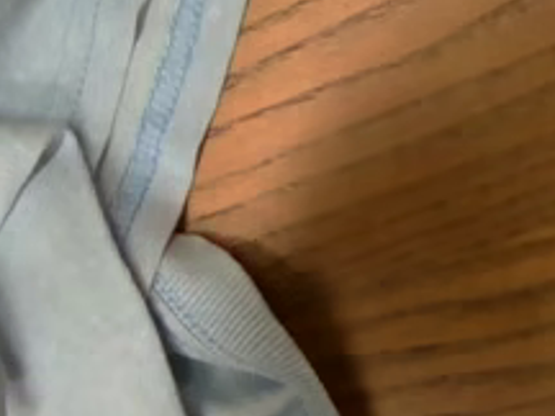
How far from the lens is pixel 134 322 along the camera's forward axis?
185 millimetres

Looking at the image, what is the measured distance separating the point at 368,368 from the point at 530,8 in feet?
0.293

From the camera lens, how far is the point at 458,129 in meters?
0.186

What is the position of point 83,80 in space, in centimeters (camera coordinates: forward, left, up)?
(19.5, 4.5, 2.9)

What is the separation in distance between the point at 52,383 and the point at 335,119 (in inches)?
3.44

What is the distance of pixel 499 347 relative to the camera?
7.57 inches

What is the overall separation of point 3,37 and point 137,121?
3.5 centimetres

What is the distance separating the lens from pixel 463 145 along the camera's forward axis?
0.187m

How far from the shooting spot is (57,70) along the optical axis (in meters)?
0.194

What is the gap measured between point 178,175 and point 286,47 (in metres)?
0.039

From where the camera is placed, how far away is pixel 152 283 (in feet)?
0.630

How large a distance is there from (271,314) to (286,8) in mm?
69

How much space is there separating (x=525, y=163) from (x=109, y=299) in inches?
3.83

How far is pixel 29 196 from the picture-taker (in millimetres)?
184

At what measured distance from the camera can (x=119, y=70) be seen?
0.194 metres

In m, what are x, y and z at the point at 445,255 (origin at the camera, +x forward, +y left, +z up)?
(0.191, -0.039, -0.011)

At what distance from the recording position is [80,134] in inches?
7.77

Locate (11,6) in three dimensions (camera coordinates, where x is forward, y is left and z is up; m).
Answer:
(0.187, 0.059, 0.045)
